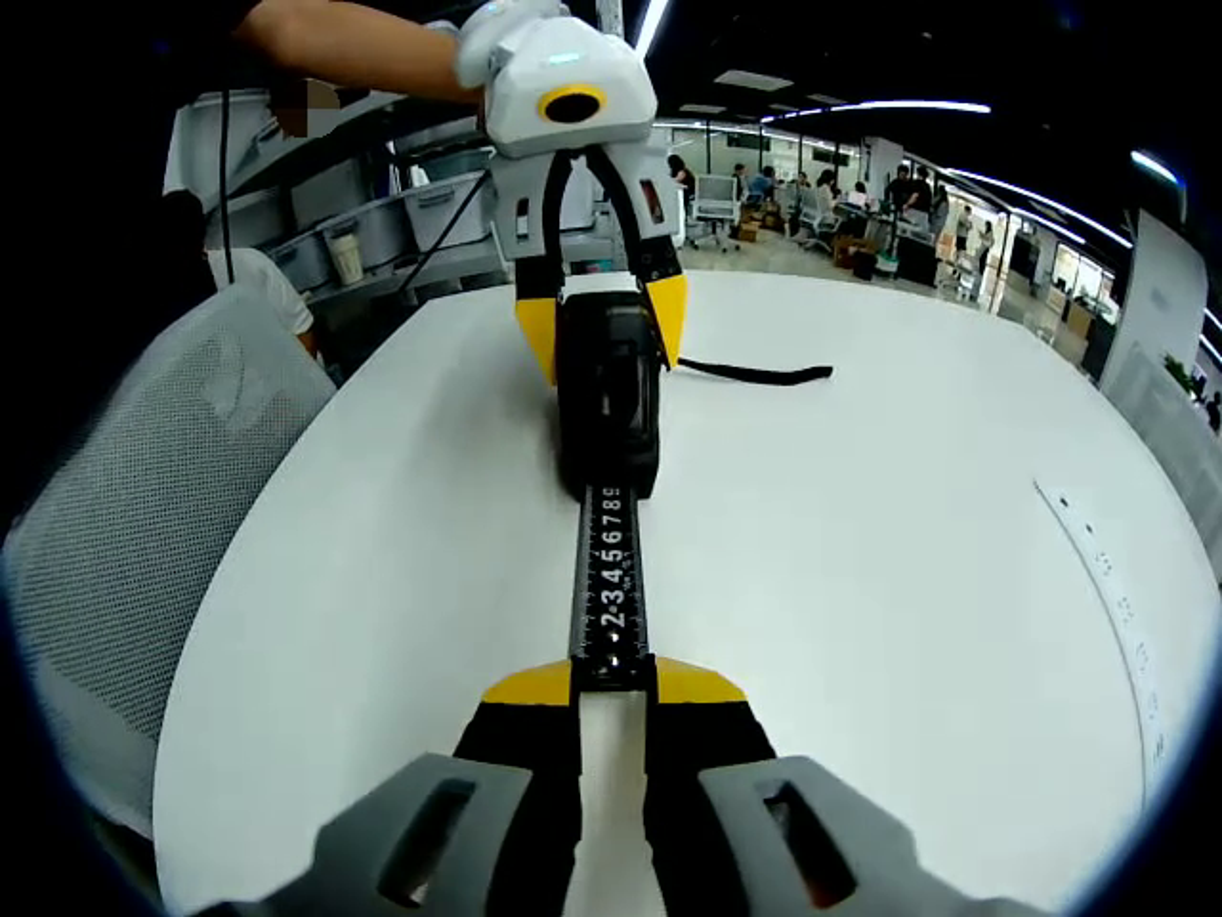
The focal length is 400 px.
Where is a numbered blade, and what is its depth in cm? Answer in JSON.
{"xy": [608, 644], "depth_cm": 12.6}
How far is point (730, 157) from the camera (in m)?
4.35
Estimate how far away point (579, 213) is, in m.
0.98
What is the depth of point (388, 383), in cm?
31.2
